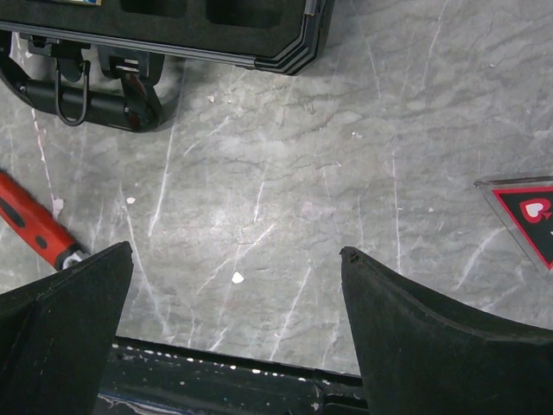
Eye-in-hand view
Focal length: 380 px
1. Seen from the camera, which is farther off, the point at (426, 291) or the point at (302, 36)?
point at (302, 36)
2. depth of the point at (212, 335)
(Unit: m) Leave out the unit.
0.312
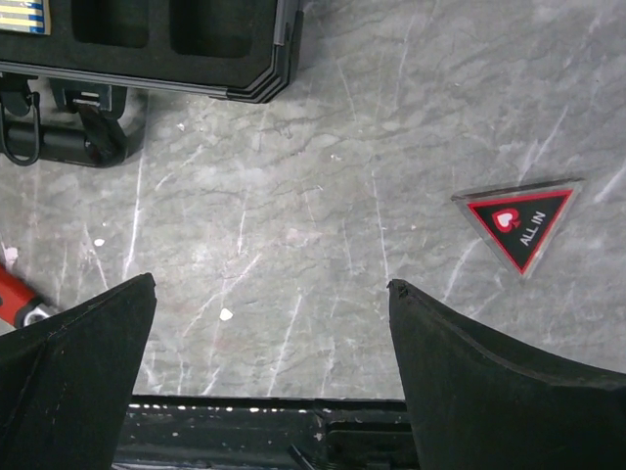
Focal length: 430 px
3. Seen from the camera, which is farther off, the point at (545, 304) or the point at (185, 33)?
point at (545, 304)
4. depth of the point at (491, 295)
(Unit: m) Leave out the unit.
0.278
